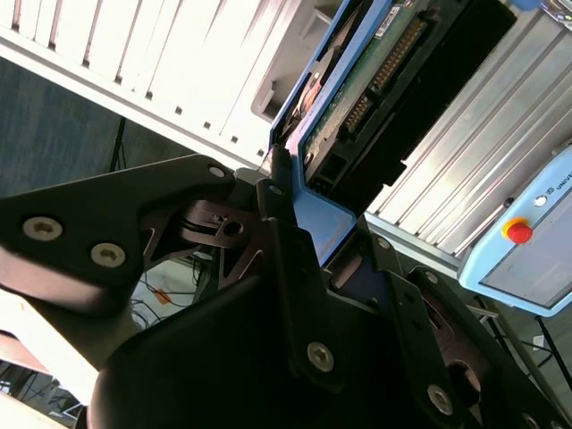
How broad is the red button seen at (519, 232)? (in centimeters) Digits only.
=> 2.9
